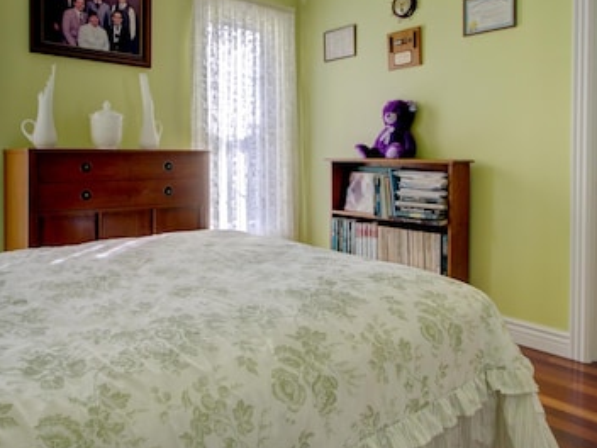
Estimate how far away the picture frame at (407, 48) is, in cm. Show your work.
Endpoints: (405, 28), (405, 68)
Physical size ≈ 26.1 cm
Size in pixels = 68 - 28 = 40 px
Focal length ≈ 500 px
Depth = focal length · physical size / size in pixels = 500 · 26.1 / 40 = 326.2 cm
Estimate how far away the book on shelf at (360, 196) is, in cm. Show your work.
Endpoints: (360, 171), (360, 213)
Physical size ≈ 28.0 cm
Size in pixels = 213 - 171 = 42 px
Depth = focal length · physical size / size in pixels = 500 · 28.0 / 42 = 333.3 cm
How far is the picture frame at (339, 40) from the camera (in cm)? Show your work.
Endpoints: (340, 26), (340, 59)
Physical size ≈ 24.7 cm
Size in pixels = 59 - 26 = 33 px
Depth = focal length · physical size / size in pixels = 500 · 24.7 / 33 = 374.2 cm
